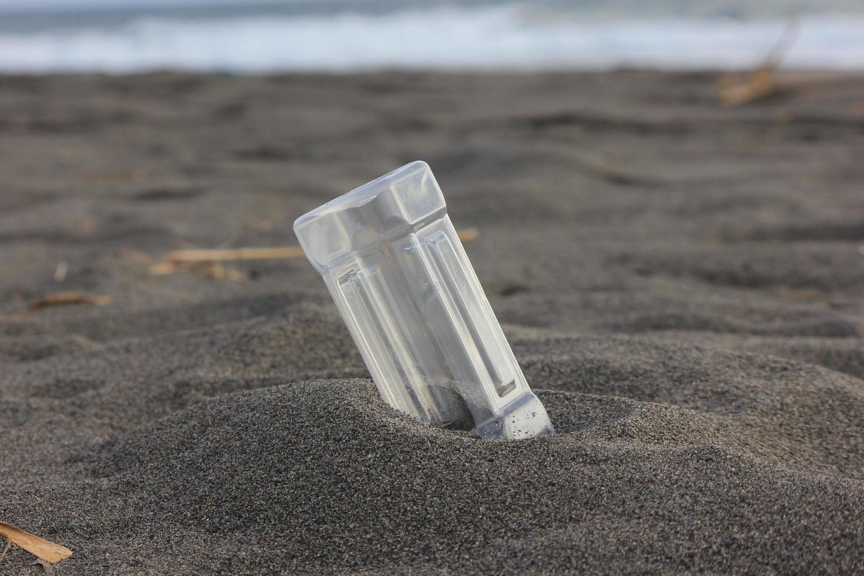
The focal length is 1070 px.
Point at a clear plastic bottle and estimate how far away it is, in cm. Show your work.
Pixel: (418, 307)
Edge pixels: (348, 193), (509, 439)
Apparent size = √((509 − 348)² + (439 − 193)²) = 294 px
Actual size ≈ 12.8 cm
Distance from the camera = focal length × actual size / apparent size = 1070 × 12.8 / 294 = 46.6 cm
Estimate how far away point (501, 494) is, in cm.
43.4
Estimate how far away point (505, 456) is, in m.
0.445
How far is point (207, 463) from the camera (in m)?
0.473
